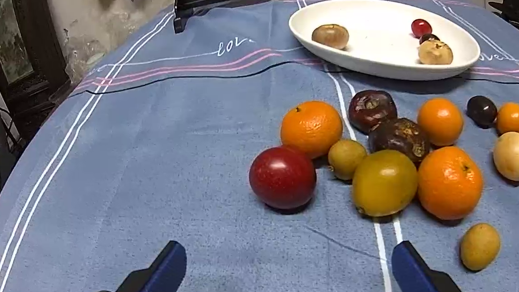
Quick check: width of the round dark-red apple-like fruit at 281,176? Roughly 1.5 inches
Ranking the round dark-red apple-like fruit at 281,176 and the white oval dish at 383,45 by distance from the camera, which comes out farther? The white oval dish
